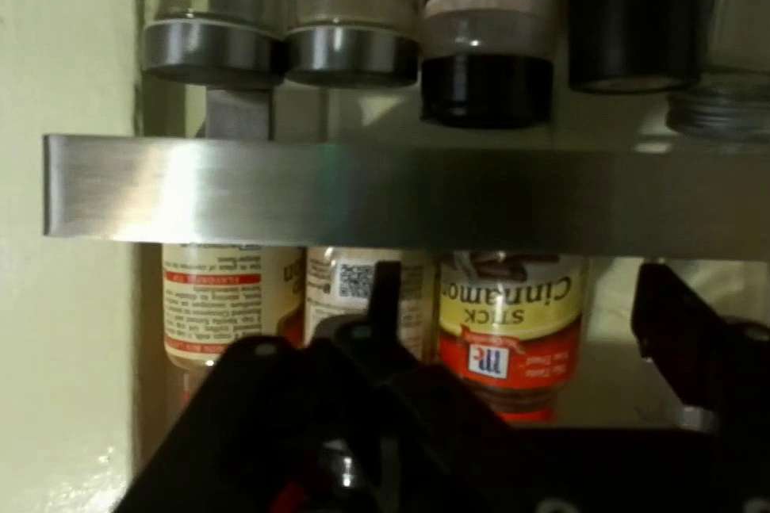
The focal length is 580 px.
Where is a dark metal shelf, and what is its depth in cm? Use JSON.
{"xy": [453, 193], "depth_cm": 13.4}
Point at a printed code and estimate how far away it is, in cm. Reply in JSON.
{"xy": [412, 291], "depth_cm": 17.5}
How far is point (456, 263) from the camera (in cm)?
16.4
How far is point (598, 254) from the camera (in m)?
0.13
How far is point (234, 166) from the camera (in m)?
0.13
